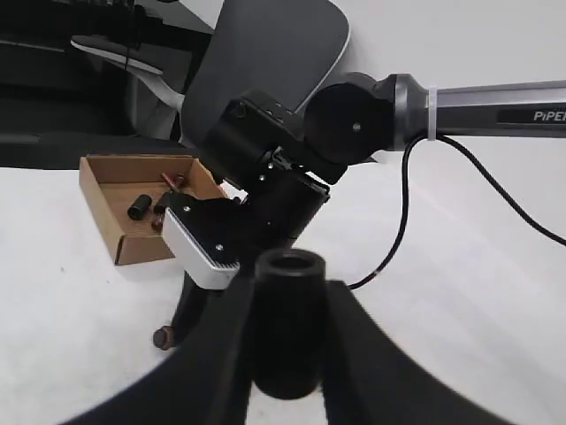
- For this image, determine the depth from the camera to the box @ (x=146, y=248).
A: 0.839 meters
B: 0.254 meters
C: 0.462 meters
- C: 0.462 meters
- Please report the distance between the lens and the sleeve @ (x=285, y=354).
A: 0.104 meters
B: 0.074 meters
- A: 0.104 meters
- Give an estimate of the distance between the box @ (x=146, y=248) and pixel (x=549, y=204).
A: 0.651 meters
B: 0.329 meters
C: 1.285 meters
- A: 0.651 meters
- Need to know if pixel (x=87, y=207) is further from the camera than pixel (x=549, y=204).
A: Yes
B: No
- B: No
